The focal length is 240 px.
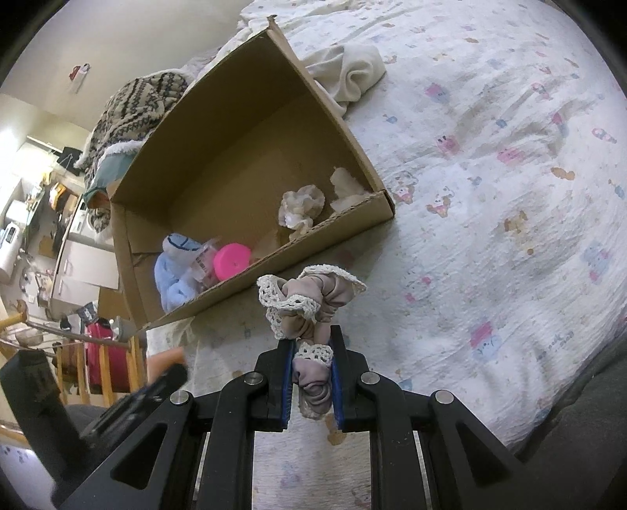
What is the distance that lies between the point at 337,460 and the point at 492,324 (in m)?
0.143

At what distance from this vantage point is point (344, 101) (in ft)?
0.750

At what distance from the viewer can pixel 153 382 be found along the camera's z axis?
0.493 ft

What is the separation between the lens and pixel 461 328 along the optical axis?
0.129m

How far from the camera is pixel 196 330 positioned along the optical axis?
27.2 centimetres

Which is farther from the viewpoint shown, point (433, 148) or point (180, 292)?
point (180, 292)

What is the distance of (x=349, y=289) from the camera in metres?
0.123

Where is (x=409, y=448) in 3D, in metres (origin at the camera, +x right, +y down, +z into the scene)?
(0.025, 0.046, 0.046)

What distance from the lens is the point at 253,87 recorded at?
18.4 centimetres

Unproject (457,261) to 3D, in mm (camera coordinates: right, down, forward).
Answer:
(96, -7, 139)

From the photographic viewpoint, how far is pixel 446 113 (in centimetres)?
17.4

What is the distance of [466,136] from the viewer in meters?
0.166

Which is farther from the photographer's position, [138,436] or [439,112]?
[439,112]

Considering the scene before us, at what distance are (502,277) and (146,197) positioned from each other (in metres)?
0.400

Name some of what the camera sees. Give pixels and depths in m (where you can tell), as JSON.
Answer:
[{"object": "box", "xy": [219, 129], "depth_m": 0.226}, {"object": "patterned knit blanket", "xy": [133, 102]}, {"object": "printed white bedspread", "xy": [490, 176], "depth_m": 0.141}, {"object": "mauve lace-edged scrunchie", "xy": [309, 300]}, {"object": "cream cloth", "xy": [348, 74], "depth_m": 0.198}]

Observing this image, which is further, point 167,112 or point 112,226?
point 167,112

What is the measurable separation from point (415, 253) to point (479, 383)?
0.100 meters

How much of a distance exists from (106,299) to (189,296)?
85.43 inches
